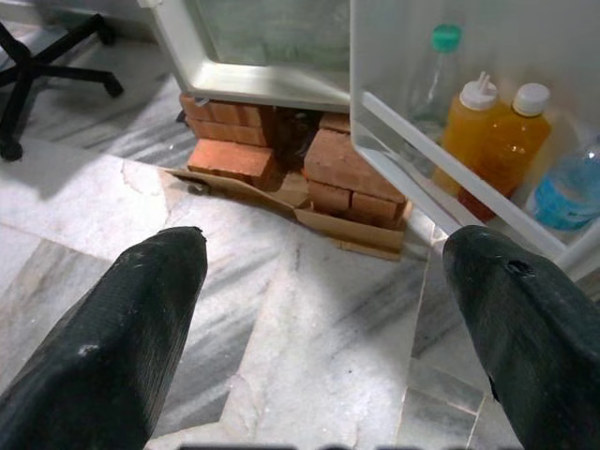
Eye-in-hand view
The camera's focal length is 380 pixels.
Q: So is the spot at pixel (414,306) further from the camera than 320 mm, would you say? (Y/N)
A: Y.
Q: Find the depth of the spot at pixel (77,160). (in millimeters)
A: About 1127 mm.
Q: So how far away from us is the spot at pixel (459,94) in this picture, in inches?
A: About 17.8 in.
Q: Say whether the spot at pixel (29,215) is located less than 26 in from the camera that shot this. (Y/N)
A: N.
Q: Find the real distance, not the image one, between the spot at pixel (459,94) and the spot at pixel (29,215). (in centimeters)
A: About 112.6 cm.
